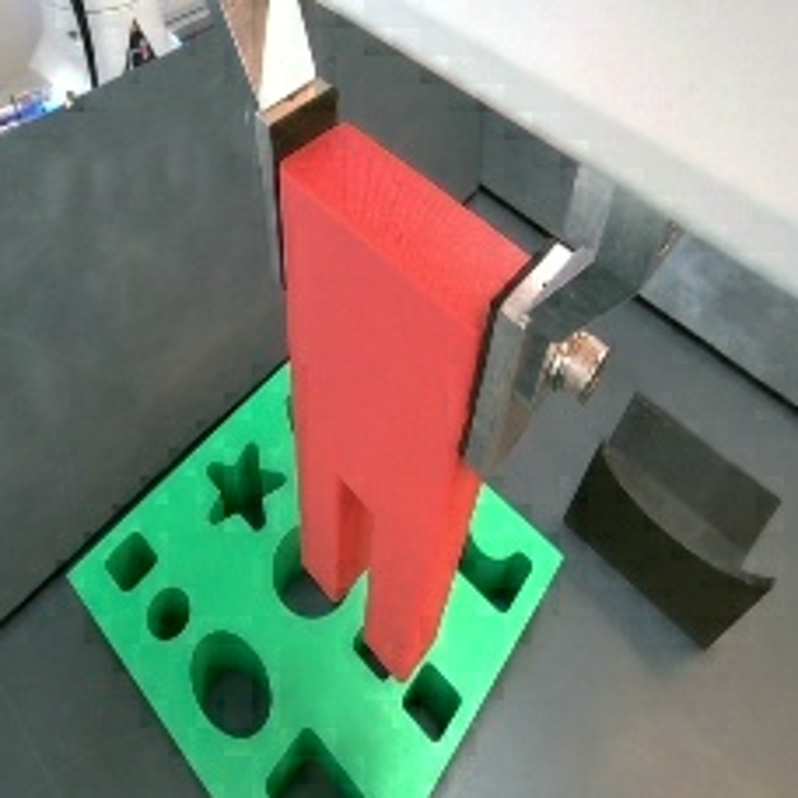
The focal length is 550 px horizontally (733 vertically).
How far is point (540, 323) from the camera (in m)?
0.11
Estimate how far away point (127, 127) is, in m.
0.40
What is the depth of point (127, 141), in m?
0.40
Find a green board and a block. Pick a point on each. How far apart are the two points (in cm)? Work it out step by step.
Green board: pixel (320, 761), depth ≈ 33.2 cm
Block: pixel (393, 285), depth ≈ 12.8 cm
Difference in the image plane ≈ 17.3 cm
Depth difference = 33.2 - 12.8 = 20.4 cm
Distance = √(difference in the image plane² + depth difference²) = √(17.3² + 20.4²) = 26.7 cm
